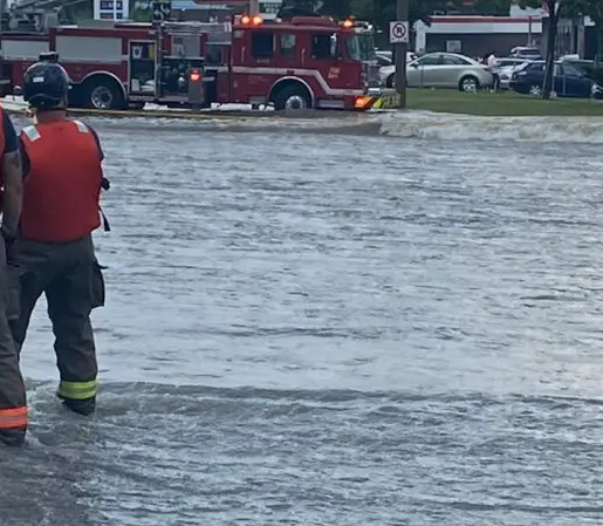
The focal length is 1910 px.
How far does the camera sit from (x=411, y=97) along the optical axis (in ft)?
187

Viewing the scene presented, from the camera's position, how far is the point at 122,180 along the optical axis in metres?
25.3

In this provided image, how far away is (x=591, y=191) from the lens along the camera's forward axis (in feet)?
83.4

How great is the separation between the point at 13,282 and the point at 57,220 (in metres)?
0.37

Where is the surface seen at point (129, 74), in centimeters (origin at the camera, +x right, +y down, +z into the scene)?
(-411, -450, 4574)

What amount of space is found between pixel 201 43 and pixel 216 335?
33029 millimetres

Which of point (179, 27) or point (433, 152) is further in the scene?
point (179, 27)

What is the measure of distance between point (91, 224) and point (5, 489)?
1.76 meters

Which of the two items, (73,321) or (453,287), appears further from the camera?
(453,287)

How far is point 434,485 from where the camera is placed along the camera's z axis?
8.48m

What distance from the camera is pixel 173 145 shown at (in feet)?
111

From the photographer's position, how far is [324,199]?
2318 cm

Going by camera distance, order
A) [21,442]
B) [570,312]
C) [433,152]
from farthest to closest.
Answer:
[433,152] > [570,312] > [21,442]

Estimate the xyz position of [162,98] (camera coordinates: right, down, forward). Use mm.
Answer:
(-3310, -3897, 45515)

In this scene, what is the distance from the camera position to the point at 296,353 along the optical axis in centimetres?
1191

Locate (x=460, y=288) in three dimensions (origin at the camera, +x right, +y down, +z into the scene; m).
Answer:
(1.26, 0.20, 15.14)

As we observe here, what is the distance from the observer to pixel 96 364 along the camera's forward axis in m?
9.84

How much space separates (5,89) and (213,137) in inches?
418

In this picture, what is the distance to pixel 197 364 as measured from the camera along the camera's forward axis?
11.4 metres

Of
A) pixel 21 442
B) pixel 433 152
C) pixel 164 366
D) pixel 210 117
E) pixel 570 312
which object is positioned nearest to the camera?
pixel 21 442

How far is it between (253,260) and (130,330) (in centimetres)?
435

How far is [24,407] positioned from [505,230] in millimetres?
11897

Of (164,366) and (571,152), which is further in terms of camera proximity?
(571,152)
